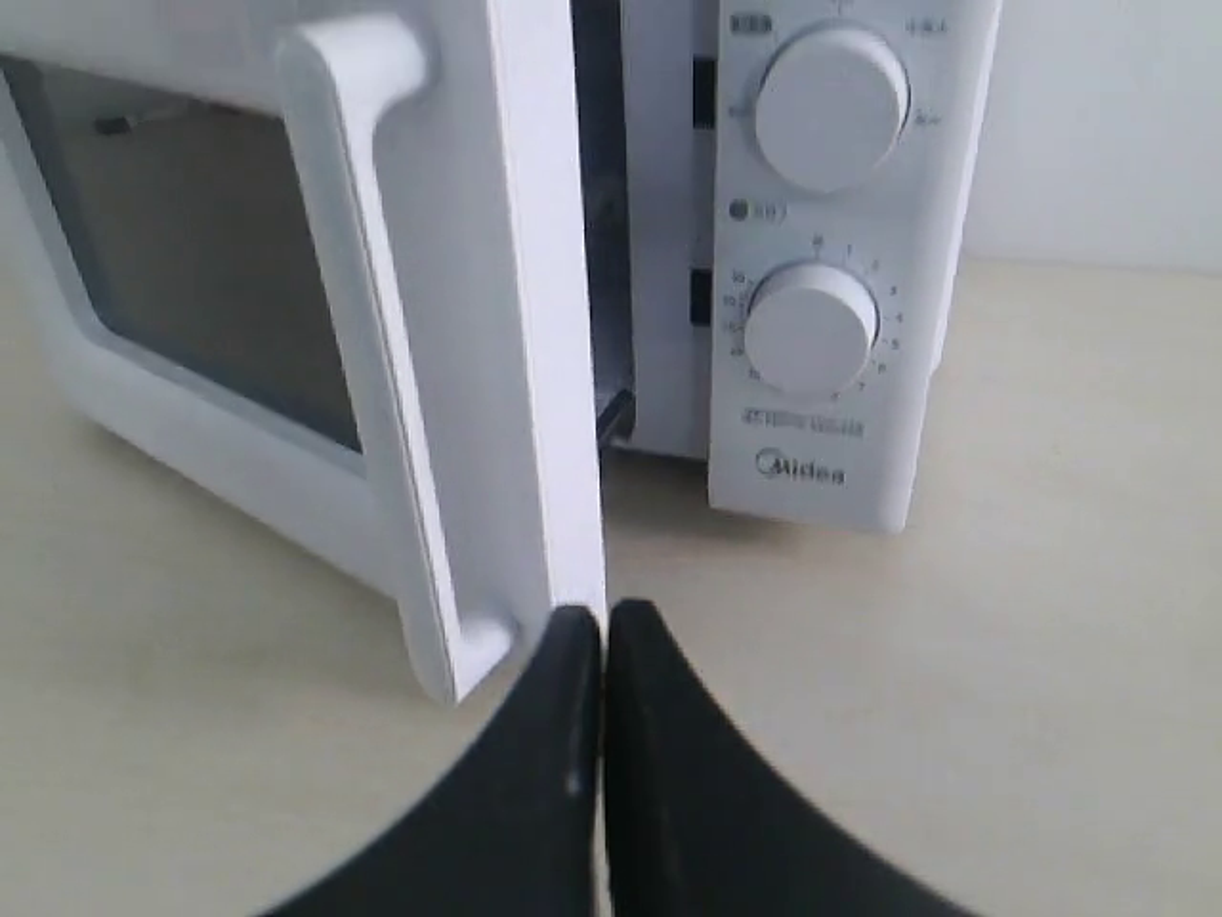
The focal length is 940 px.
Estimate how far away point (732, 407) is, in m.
0.37
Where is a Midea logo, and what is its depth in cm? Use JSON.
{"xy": [774, 463], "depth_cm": 37.3}
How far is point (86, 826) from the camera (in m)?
0.31
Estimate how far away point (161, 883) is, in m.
0.29
